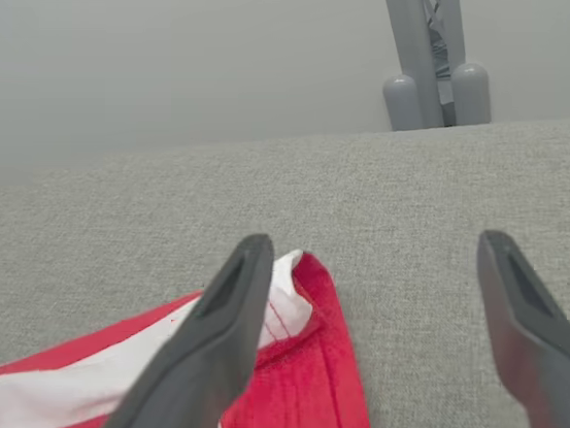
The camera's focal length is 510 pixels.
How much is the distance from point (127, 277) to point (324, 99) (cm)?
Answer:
Around 36.7 cm.
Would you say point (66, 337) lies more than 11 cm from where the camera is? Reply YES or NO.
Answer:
YES
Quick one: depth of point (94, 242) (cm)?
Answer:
The camera is 28.5 cm from point (94, 242).
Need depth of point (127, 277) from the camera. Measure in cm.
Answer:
I'd say 25.3 cm.
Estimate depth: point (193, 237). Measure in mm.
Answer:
Looks like 261 mm.
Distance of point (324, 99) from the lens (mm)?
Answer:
563 mm or so.
